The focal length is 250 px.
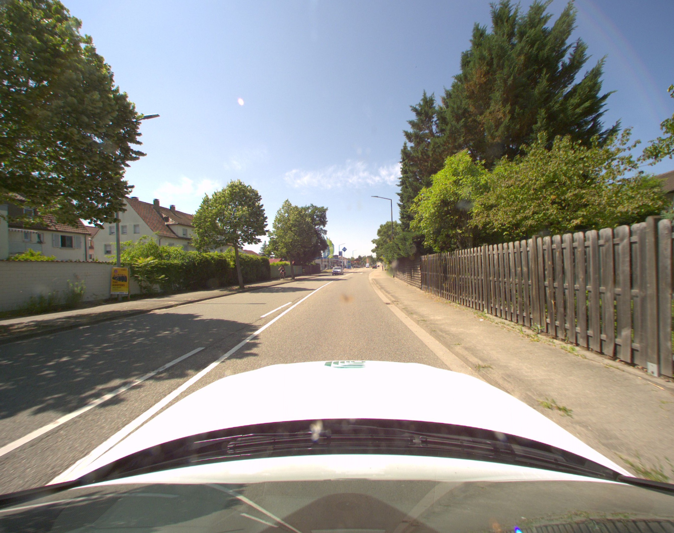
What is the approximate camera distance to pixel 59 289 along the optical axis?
9926mm

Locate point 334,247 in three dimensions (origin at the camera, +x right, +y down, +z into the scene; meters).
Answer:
(-2.26, -5.31, 76.77)

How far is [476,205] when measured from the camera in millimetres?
7628

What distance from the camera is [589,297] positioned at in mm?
4040

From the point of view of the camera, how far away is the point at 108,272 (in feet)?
39.3

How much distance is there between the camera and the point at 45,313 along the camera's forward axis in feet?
26.8

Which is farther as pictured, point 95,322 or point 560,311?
point 95,322

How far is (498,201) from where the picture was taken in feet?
22.0

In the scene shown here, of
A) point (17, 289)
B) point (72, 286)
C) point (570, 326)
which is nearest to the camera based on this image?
point (570, 326)

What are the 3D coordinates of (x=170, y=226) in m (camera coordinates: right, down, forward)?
(-27.62, -6.21, 40.63)

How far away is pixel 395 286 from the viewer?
16.6 metres

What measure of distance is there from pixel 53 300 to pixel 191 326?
7.49 meters

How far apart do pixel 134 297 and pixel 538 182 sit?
16.8 metres

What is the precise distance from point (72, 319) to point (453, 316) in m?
10.4

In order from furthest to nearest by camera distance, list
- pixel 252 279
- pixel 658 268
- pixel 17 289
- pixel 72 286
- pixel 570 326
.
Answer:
pixel 252 279, pixel 72 286, pixel 17 289, pixel 570 326, pixel 658 268

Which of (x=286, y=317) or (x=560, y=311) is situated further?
(x=286, y=317)

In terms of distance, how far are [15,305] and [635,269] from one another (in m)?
16.0

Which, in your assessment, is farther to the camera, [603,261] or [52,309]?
[52,309]

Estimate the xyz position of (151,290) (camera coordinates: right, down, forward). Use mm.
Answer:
(-10211, 1323, 13539)

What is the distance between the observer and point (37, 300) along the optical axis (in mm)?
9156

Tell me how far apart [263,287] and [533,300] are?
53.9ft

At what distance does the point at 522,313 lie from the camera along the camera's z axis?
213 inches

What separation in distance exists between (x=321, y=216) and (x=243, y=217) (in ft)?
137
